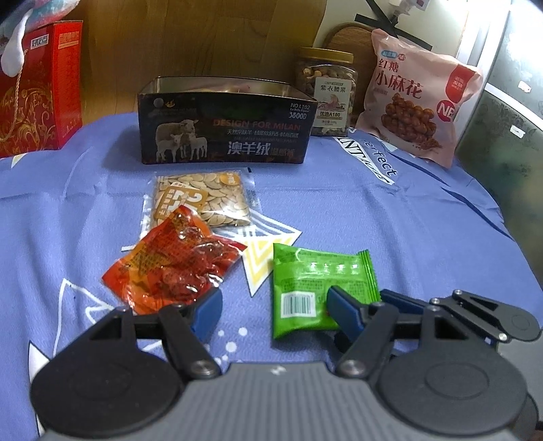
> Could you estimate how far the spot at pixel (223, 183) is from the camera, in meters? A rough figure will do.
Around 0.23 meters
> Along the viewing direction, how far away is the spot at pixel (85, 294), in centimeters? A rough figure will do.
Around 14 centimeters
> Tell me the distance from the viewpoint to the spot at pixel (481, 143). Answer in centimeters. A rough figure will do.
Around 45 centimeters
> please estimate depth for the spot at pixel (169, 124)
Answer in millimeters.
Around 233 millimeters
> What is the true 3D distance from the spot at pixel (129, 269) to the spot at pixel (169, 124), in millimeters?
Around 161 millimeters
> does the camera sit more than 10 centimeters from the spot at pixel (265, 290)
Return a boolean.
True
